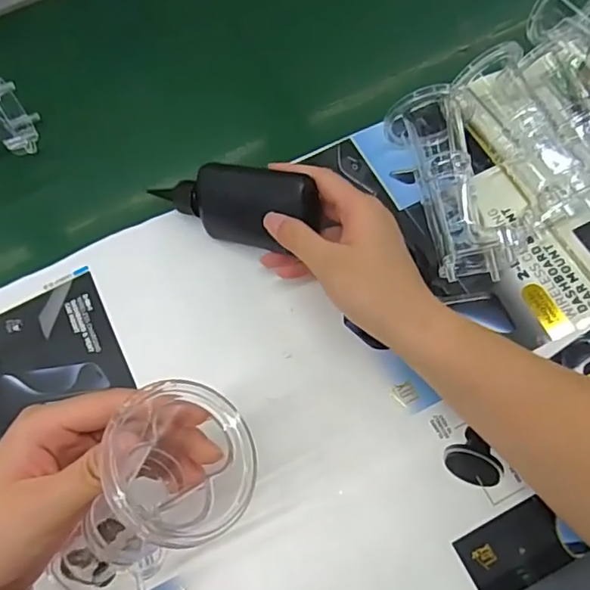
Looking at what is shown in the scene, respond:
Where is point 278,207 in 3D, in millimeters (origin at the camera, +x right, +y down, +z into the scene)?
(-11, -57, 361)

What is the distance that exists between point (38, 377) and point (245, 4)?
439mm

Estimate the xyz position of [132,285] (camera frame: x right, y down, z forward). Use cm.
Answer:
(-12.0, -0.7, 40.9)

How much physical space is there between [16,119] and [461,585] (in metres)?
0.48

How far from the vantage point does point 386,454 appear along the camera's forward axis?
359 millimetres

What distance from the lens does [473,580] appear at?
332 mm

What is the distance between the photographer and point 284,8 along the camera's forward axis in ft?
1.95

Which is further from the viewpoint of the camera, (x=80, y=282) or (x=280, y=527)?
(x=80, y=282)

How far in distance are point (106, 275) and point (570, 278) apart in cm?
34.2

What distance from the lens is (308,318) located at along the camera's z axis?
393 mm

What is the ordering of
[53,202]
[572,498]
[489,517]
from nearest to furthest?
[572,498] < [489,517] < [53,202]

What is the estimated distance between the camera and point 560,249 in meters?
0.42

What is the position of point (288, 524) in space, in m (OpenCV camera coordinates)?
(-0.004, 0.142, 0.344)

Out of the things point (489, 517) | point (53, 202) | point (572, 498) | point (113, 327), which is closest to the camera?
point (572, 498)

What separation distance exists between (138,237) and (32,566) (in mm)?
239

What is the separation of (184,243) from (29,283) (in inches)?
4.65

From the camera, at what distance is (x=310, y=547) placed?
339mm

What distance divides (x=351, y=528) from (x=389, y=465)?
0.05 m

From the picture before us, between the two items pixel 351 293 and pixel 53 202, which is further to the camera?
pixel 53 202

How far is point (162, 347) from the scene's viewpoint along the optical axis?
39.6 centimetres

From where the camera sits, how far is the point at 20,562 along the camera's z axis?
23.7cm

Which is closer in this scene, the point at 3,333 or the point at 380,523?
the point at 380,523

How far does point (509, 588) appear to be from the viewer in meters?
0.33
